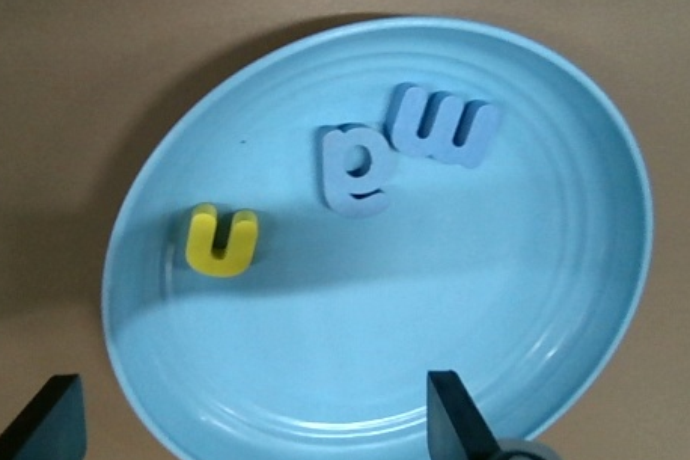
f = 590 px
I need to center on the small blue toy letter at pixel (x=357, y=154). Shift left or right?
right
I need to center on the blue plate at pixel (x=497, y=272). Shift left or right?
right
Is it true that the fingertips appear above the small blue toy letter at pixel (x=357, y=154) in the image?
no
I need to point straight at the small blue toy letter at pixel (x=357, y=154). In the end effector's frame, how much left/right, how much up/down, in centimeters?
right 3.3 cm, up 6.0 cm
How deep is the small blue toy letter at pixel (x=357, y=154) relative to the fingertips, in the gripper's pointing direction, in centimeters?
4.5 cm
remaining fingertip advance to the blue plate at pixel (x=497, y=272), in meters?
0.067 m
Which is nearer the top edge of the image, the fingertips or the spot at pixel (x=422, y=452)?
the fingertips
